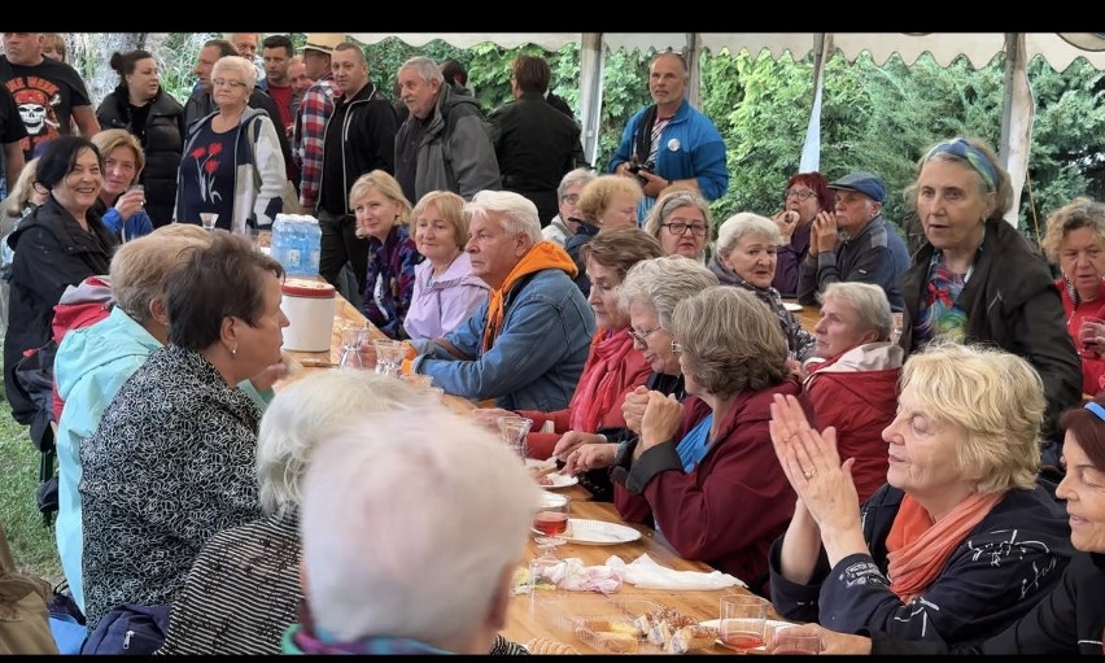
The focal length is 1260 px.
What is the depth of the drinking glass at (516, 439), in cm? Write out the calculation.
Edges: (520, 416), (520, 456)
Actual size ≈ 10.1 cm
Size in pixels = 456 − 416 = 40 px
Depth = focal length × actual size / size in pixels = 1260 × 10.1 / 40 = 318.1 cm
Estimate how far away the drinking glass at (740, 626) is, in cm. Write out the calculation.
Edges: (743, 594), (743, 652)
Actual size ≈ 10.3 cm
Size in pixels = 652 − 594 = 58 px
Depth = focal length × actual size / size in pixels = 1260 × 10.3 / 58 = 223.8 cm
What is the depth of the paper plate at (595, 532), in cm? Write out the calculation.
Edges: (564, 531), (641, 536)
Actual size ≈ 18.3 cm
Size in pixels = √((641 − 564)² + (536 − 531)²) = 77 px
Depth = focal length × actual size / size in pixels = 1260 × 18.3 / 77 = 299.5 cm
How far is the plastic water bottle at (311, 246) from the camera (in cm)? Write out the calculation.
Edges: (312, 216), (308, 277)
Actual size ≈ 34.2 cm
Size in pixels = √((312 − 308)² + (277 − 216)²) = 61 px
Depth = focal length × actual size / size in pixels = 1260 × 34.2 / 61 = 706.4 cm
